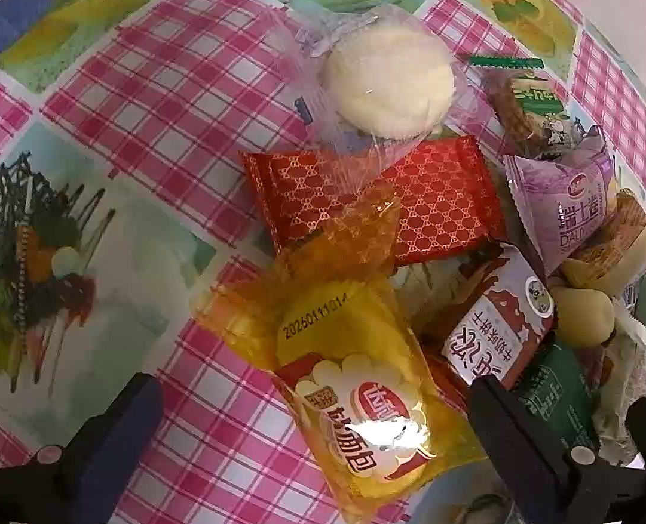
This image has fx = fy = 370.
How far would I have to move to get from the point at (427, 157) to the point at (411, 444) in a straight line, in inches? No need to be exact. approx. 5 inches
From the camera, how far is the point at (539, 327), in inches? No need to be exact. approx. 6 inches
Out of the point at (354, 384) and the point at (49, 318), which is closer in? the point at (354, 384)
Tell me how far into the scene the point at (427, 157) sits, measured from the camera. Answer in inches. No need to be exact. approx. 6 inches
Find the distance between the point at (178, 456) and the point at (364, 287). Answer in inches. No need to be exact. approx. 4 inches
